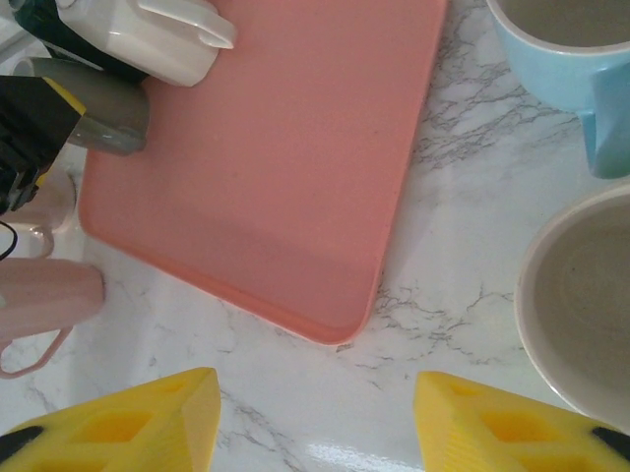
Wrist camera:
Compared with the light blue mug at (x=574, y=59), the white mug at (x=572, y=300) is, in distance from the camera, farther.
With the camera unmoved, the horizontal direction the light blue mug at (x=574, y=59) must move in to be centred is left.
Best lateral move for the gripper to clear the white mug at (x=572, y=300): left.
Sliding the light blue mug at (x=574, y=59) over to the white mug at (x=572, y=300) would move it in the image in this vertical direction: down.
